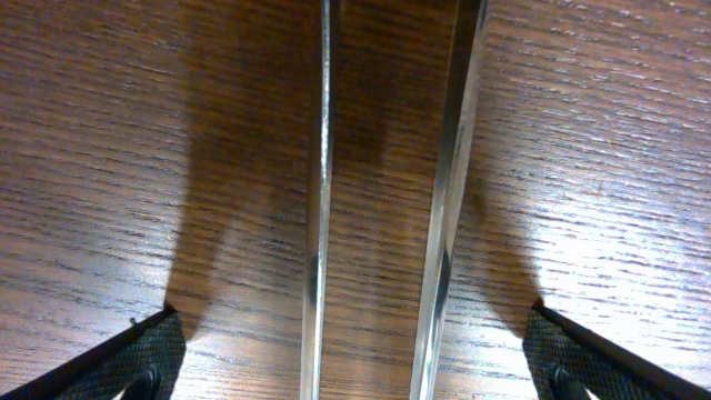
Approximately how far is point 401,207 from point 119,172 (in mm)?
63

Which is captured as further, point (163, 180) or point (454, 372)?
point (454, 372)

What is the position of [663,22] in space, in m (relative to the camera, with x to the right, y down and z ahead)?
(0.055, -0.032, 0.064)

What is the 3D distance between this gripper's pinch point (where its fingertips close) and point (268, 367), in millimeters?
32

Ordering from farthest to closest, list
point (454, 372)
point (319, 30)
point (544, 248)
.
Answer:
point (454, 372)
point (544, 248)
point (319, 30)

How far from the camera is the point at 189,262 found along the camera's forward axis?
0.293 ft

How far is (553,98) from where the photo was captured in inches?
2.75

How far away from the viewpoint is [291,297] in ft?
0.31

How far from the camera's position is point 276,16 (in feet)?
0.21

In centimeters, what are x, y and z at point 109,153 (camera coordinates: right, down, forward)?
(-5.3, -1.0, 7.6)

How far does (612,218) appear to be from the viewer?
0.269ft

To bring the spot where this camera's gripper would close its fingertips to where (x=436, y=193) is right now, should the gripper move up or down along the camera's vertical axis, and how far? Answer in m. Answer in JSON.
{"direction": "up", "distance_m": 0.035}

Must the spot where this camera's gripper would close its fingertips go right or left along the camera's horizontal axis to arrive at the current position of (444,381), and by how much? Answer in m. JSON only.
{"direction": "right", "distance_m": 0.028}

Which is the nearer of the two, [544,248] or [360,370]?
[544,248]

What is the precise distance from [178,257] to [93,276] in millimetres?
24

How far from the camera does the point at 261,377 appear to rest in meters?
0.11

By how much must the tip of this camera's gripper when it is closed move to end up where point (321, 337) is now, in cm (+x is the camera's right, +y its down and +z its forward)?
(-0.9, 0.4, 0.5)

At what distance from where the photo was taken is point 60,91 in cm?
7.1

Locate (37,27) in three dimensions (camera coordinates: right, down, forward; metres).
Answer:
(-0.058, -0.032, 0.065)

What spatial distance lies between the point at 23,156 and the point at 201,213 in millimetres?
39

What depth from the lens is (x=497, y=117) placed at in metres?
0.07

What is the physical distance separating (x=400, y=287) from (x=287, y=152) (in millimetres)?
44

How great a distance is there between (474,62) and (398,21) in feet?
0.05

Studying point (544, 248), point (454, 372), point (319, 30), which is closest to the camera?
point (319, 30)

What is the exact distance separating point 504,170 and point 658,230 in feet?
0.14

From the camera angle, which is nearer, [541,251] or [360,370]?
[541,251]

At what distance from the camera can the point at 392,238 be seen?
0.280ft
